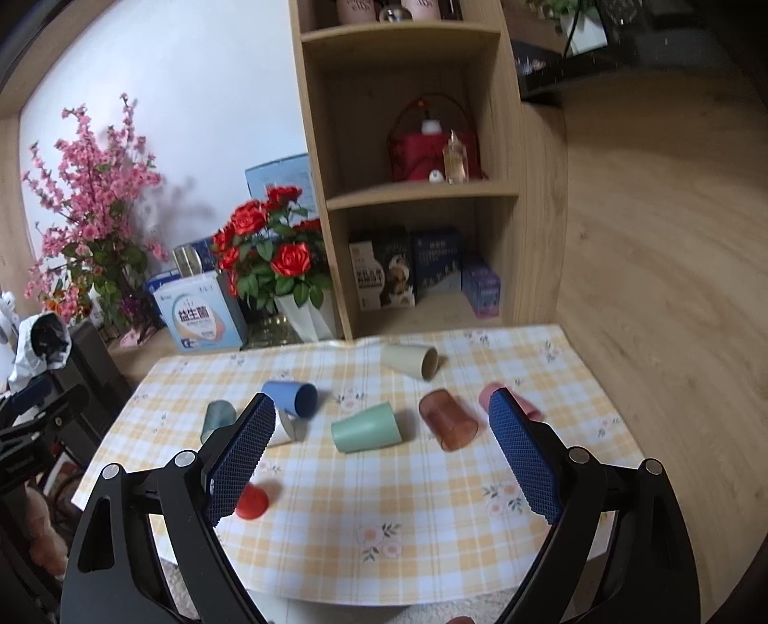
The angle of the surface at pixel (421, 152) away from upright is 5 degrees.
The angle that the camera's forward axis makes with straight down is 61 degrees.
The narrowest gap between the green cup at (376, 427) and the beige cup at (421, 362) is 126 millimetres.
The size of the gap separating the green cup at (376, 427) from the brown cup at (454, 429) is 47 millimetres.
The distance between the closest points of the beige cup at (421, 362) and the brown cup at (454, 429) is 88 millimetres.
